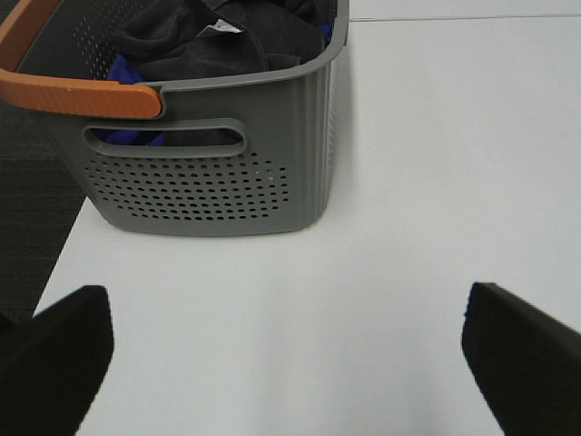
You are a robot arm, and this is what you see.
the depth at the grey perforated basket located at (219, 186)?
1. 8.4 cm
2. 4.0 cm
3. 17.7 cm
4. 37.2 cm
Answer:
4
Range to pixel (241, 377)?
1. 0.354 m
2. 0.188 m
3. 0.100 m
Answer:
1
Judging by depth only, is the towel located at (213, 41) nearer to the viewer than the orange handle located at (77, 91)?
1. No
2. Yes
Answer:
1
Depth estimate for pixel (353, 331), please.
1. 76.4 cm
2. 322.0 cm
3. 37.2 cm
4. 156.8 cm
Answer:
3
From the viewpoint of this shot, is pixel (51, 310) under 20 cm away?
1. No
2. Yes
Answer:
2
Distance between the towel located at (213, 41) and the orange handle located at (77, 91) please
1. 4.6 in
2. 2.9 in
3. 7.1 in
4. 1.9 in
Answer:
3
